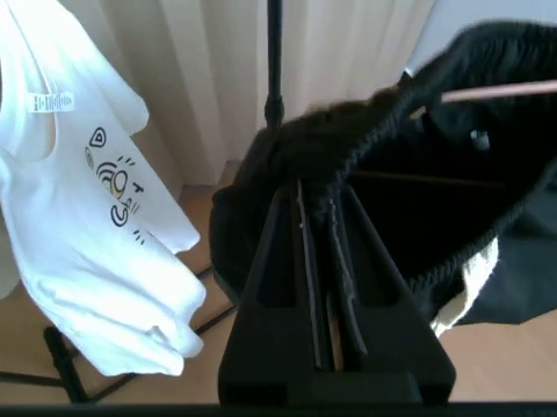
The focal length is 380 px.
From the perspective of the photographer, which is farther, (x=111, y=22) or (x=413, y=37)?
(x=413, y=37)

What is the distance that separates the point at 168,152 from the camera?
128.0cm

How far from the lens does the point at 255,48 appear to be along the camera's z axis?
106.7cm

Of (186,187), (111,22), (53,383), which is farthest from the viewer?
(186,187)

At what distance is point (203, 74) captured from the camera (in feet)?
3.53

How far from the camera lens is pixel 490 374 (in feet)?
4.01

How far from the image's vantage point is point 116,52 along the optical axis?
2.901ft

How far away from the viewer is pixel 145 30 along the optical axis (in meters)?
0.88

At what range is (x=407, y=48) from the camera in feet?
5.26

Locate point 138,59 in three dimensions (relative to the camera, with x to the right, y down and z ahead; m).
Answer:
(-0.343, -0.367, 0.929)

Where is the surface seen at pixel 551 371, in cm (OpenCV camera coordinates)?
(91.6, 54.7, 123.3)

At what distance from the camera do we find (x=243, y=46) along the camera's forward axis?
3.442 ft

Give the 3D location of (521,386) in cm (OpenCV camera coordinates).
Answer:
(79.7, 58.5, 120.9)

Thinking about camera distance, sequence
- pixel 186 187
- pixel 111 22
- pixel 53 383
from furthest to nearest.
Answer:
pixel 186 187 > pixel 53 383 > pixel 111 22

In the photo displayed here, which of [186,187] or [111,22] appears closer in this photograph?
[111,22]

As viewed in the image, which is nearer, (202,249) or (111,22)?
(111,22)

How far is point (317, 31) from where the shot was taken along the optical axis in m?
1.18

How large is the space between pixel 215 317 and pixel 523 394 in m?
1.04

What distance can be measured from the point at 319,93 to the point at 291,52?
0.969 feet

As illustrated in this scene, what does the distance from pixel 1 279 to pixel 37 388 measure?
0.38m

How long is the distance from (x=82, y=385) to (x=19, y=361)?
0.755 ft

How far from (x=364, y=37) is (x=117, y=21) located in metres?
0.86

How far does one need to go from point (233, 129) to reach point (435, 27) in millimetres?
932
